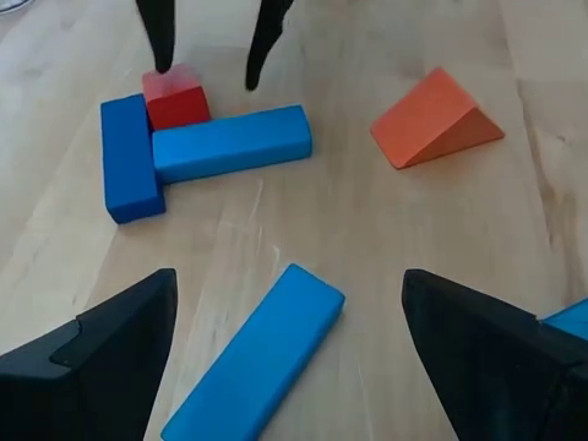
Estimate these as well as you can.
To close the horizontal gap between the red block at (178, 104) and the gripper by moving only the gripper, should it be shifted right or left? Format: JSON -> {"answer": "left"}
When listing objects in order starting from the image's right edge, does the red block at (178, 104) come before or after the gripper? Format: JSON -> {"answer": "after"}
